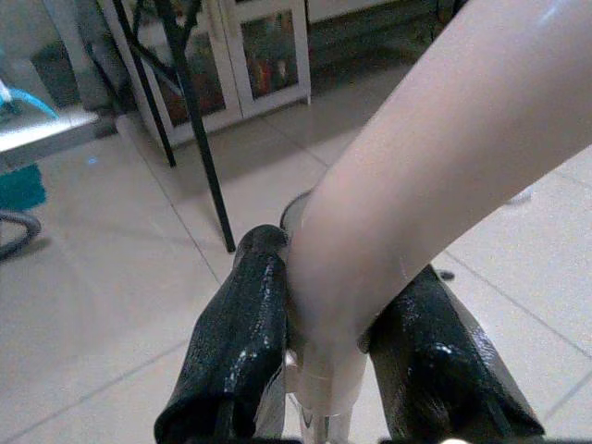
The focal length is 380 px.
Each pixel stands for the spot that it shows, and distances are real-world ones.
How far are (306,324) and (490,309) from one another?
2.826ft

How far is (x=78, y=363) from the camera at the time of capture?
82.0 cm

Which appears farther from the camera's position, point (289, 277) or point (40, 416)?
point (40, 416)

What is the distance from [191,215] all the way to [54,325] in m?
0.438

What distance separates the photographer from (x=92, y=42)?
4.085 ft

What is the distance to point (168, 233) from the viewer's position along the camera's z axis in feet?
3.506

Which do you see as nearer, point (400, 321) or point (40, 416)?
point (400, 321)

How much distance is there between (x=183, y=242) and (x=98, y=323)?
0.285 metres

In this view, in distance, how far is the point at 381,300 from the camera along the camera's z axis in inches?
2.54

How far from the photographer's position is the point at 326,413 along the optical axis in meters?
0.107

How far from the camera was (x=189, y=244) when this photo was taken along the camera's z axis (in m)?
1.030

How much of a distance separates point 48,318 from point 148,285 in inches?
9.52

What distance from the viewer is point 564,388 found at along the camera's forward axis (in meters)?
0.675

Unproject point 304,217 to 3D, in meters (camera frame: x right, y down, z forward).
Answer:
(0.002, 0.000, 0.064)

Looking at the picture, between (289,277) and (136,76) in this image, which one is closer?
(289,277)

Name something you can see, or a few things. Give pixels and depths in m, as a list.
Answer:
- long dustpan handle (407,186): 0.055 m

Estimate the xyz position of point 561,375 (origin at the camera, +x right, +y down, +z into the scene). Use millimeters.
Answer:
(498, 294, 693)

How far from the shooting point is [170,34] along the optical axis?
0.687 m
